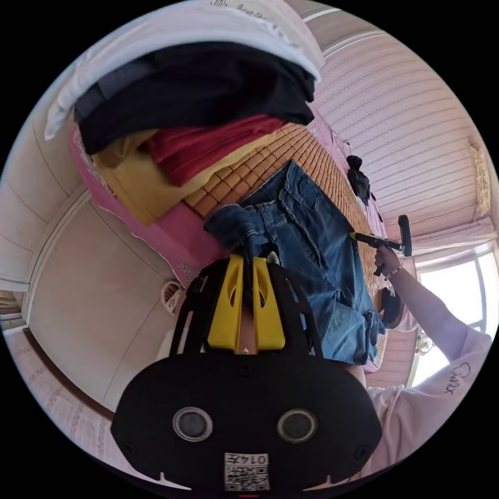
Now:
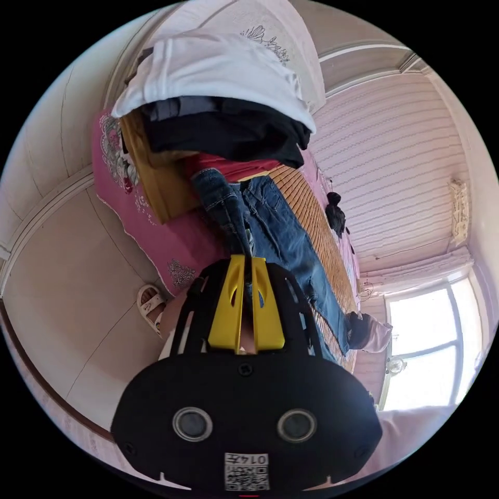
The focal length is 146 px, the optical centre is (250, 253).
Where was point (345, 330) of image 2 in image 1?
[377, 310]
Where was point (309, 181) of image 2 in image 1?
[324, 144]
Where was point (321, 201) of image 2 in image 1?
[341, 166]
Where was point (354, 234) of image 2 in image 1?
[381, 200]
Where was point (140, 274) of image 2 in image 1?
[160, 273]
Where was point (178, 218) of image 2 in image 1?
[167, 214]
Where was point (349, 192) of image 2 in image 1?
[370, 154]
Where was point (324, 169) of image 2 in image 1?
[338, 131]
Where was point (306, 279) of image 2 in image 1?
[335, 260]
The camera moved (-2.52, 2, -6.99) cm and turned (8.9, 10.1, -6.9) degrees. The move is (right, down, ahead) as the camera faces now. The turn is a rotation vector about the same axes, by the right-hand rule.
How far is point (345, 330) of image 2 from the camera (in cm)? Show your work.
Match in image 1: (377, 310)
Lens distortion: too large to triangulate
Depth by eye ≈ 88.1 cm
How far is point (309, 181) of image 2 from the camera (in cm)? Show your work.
Match in image 1: (324, 144)
Lens distortion: too large to triangulate
Depth by eye ≈ 105.2 cm
